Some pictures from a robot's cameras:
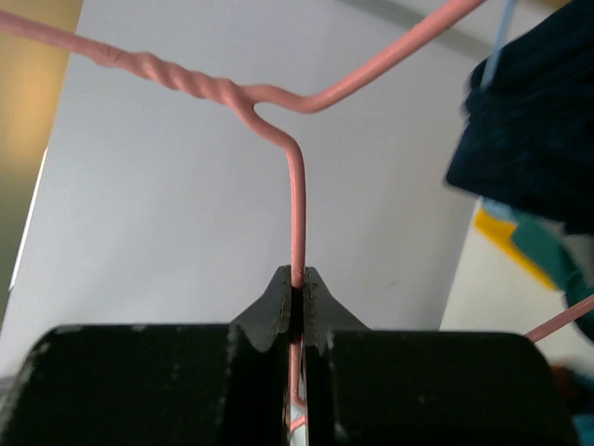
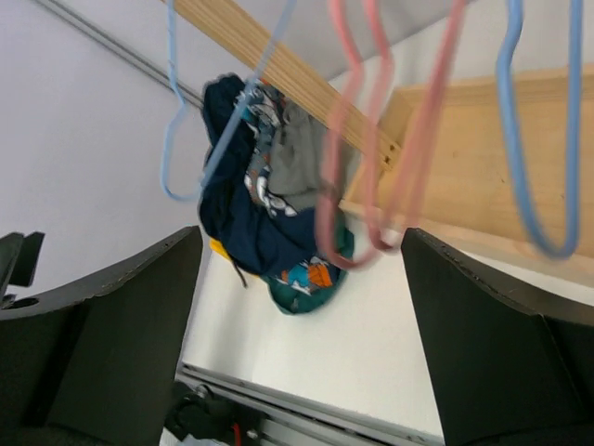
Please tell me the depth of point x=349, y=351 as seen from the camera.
57.0 centimetres.

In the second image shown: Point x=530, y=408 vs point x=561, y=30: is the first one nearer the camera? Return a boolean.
True

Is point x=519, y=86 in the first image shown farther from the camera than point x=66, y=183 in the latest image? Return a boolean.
False

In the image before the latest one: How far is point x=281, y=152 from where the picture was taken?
77.9 centimetres.

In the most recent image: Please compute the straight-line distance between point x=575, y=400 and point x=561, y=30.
63.5 centimetres.

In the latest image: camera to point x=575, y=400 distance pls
6.1 centimetres.

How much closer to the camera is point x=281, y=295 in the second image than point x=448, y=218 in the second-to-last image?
20.0 centimetres.

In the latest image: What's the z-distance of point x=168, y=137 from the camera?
98.0 centimetres.

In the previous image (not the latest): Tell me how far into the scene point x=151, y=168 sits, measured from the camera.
72.3 centimetres.

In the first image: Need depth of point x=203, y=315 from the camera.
77.8 centimetres.

